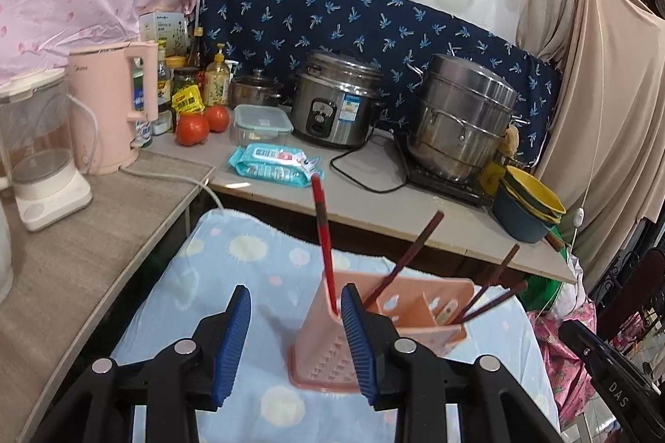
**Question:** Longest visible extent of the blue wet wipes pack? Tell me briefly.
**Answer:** About 7.9 in.

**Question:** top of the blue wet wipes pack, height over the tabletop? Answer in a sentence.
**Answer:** Its top is 1.8 in up.

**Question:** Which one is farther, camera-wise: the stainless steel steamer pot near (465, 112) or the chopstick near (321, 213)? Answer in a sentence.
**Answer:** The stainless steel steamer pot lies farther out.

